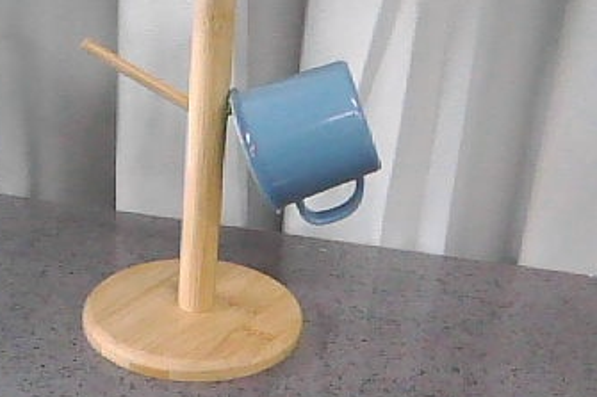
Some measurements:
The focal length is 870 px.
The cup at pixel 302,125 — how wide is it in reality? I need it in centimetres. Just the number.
6.7
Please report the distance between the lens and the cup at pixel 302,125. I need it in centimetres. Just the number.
46.5
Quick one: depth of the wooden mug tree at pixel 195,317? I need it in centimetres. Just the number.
52.5
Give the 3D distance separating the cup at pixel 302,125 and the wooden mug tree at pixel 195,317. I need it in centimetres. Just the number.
14.0
